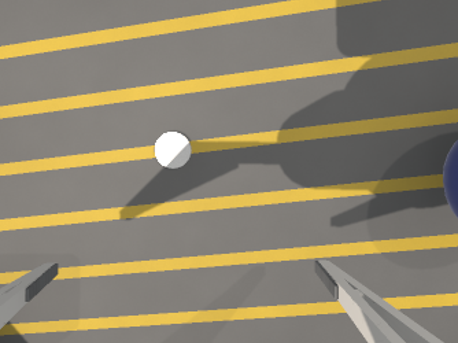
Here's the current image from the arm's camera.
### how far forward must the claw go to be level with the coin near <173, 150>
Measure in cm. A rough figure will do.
approx. 4 cm

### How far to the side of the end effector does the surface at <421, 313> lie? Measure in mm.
right 112 mm

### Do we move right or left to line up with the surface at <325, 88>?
right

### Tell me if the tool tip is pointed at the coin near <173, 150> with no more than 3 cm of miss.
no

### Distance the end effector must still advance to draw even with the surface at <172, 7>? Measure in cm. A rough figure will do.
approx. 3 cm

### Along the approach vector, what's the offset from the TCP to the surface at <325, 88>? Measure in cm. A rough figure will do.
approx. 3 cm

